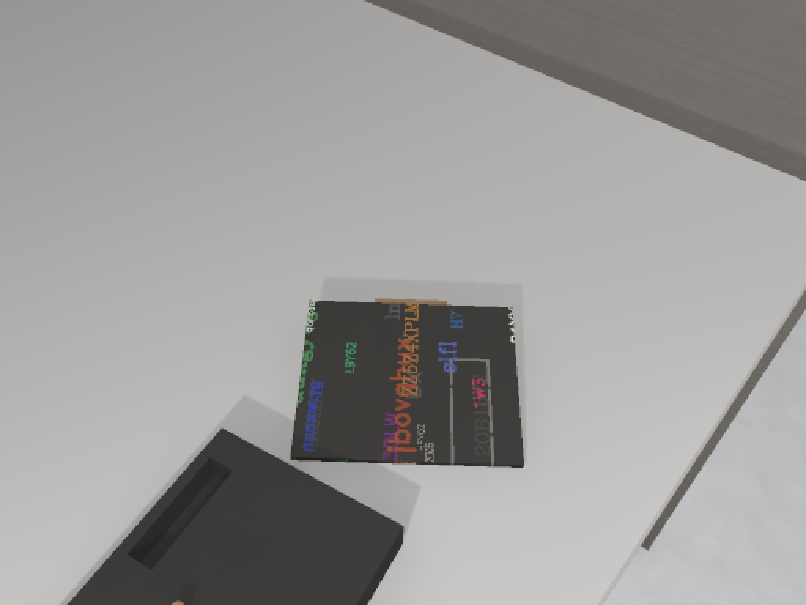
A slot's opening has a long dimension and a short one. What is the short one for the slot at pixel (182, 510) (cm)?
1.6 centimeters
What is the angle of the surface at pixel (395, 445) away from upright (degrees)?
82 degrees
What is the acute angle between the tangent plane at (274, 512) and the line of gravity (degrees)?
90 degrees
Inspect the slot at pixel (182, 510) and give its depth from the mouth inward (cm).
1.7 centimeters
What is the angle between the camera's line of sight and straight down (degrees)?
43 degrees
